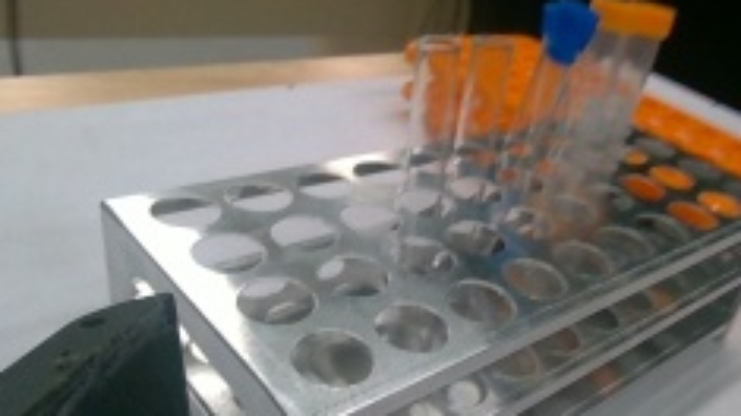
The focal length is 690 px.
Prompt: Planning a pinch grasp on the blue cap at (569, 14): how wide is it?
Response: I'd estimate 0.019 m.

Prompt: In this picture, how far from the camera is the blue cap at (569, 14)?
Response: Somewhere near 0.241 m.

